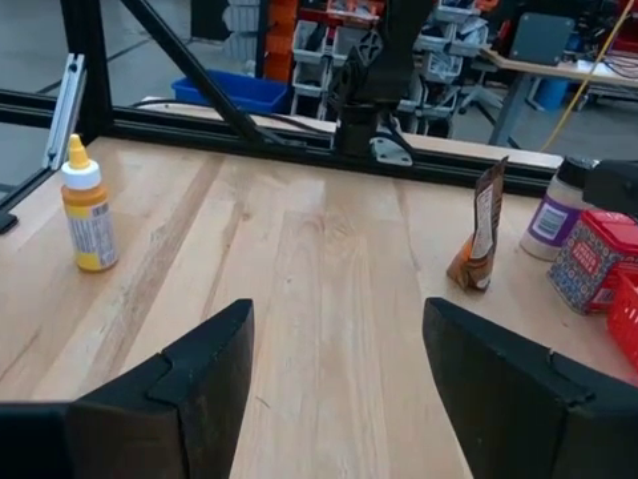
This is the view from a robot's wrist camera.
With a horizontal ruler's zero at the left edge of the photo, which has the smaller reading, the small yellow bottle at [83, 192] or the brown pouch at [469, 270]?
[A] the small yellow bottle [B] the brown pouch
-> [A] the small yellow bottle
If the small yellow bottle at [83, 192] were stacked directly on top of the brown pouch at [469, 270], which way would the small yellow bottle at [83, 192] have to shift sideways in the image: left or right?
[A] right [B] left
-> [A] right
